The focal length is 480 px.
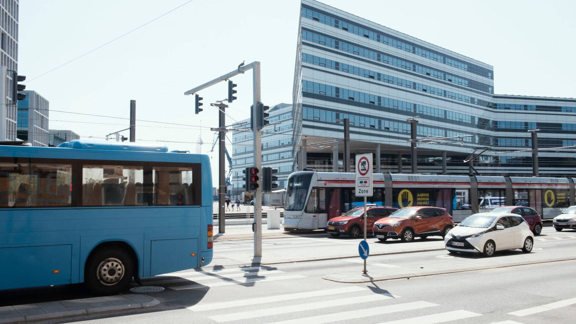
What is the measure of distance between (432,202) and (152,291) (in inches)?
914

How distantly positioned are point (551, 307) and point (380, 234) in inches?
511

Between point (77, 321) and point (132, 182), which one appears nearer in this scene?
point (77, 321)

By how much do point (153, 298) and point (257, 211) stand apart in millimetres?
7078

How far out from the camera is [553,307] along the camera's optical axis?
8.36m

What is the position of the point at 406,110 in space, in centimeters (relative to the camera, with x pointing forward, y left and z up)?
(6607, -1639, 713)

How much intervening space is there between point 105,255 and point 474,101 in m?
78.4

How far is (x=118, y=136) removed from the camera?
31.1m

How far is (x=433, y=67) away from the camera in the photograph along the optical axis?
70.6m

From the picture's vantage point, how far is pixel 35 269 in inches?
336

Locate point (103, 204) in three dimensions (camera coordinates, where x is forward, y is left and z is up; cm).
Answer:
(926, 359, -83)

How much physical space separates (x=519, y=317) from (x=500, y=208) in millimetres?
18168

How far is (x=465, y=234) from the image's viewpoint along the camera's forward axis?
16.1 metres

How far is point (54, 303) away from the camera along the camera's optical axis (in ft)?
27.1

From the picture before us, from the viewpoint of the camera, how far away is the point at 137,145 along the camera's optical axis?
9.99m

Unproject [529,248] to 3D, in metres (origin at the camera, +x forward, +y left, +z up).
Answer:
(17.17, -8.71, -3.10)

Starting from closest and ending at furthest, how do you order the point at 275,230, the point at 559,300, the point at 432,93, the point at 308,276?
the point at 559,300 → the point at 308,276 → the point at 275,230 → the point at 432,93

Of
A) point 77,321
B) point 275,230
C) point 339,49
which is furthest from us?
point 339,49

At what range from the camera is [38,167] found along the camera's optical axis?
8741 millimetres

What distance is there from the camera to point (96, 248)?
30.3 ft

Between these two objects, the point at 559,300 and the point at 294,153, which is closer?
the point at 559,300

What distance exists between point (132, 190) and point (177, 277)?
3.11 metres

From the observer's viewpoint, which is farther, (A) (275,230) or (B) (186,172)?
(A) (275,230)
